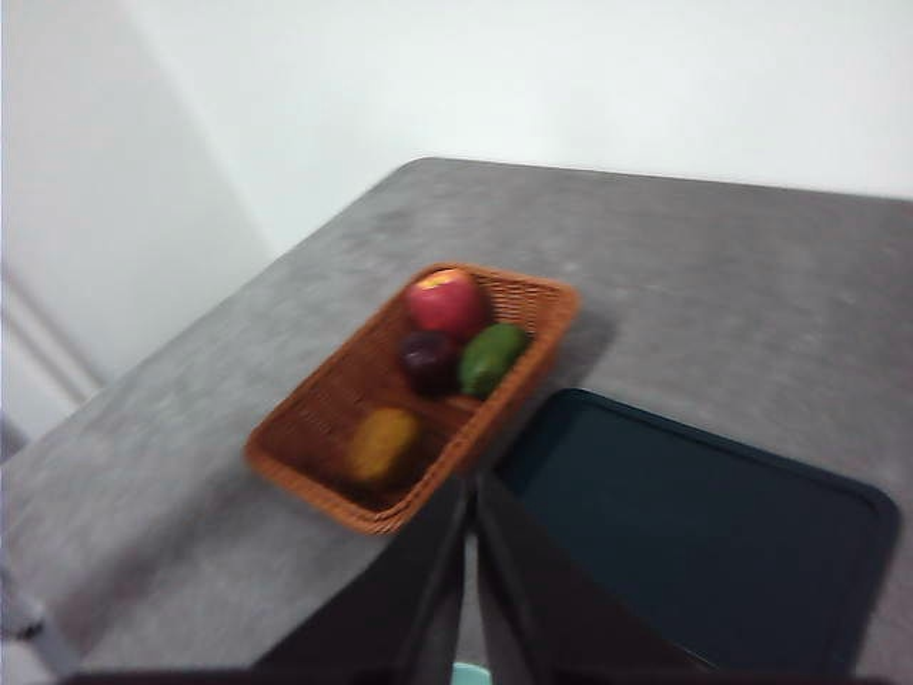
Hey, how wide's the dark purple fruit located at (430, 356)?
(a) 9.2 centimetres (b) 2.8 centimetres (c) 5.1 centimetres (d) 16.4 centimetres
(c) 5.1 centimetres
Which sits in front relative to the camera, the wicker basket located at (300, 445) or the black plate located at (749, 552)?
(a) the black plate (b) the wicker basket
(a) the black plate
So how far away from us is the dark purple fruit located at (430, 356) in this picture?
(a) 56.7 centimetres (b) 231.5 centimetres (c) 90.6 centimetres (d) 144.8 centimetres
(a) 56.7 centimetres
